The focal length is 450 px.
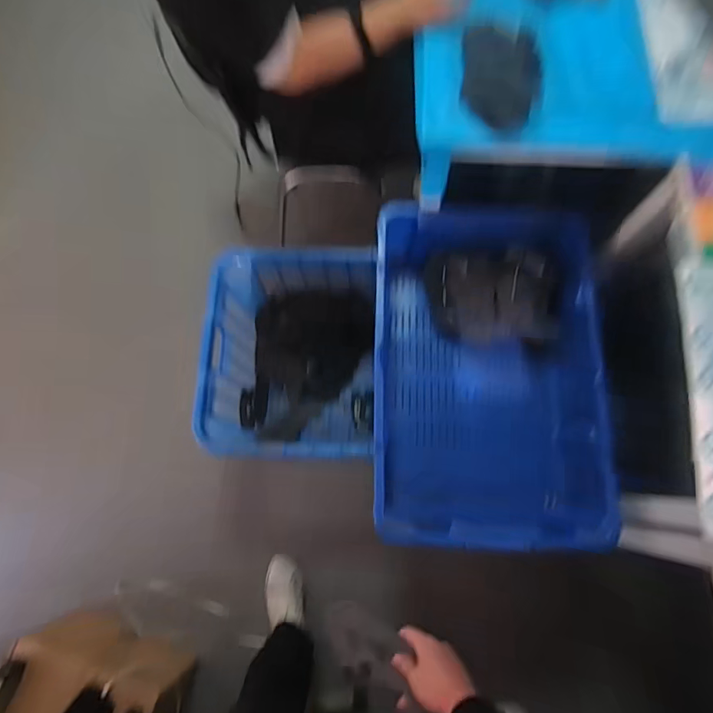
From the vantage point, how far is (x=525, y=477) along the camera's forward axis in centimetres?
100.9

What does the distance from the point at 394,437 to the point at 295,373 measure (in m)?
0.481

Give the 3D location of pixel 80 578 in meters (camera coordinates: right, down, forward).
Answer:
(-1.030, 0.828, 1.668)

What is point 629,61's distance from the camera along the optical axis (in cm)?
80.3

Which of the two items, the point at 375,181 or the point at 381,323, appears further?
the point at 375,181

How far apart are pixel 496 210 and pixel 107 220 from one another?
1.402m

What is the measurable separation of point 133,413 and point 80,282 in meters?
0.549

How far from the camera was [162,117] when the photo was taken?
5.753 feet

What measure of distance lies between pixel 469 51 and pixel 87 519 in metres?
1.913

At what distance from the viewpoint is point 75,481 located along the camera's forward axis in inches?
65.15

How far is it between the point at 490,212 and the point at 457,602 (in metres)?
1.075

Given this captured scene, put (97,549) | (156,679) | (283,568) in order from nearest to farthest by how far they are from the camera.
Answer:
(156,679)
(283,568)
(97,549)

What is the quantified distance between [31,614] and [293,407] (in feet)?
3.849

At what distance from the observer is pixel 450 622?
1.291m

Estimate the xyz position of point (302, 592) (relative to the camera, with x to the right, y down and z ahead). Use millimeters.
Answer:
(-151, 665, 1258)

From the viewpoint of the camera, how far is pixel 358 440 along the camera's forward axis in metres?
1.385

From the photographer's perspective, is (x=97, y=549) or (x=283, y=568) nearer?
(x=283, y=568)

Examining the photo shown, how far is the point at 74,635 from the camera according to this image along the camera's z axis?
1109mm

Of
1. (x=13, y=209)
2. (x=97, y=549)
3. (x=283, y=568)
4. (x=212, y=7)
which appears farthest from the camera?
(x=97, y=549)

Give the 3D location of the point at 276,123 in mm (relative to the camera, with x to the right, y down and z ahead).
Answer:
(-196, -573, 1102)

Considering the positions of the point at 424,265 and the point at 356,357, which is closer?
the point at 424,265

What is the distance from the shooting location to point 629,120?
0.772 m

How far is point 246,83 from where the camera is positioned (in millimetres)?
960
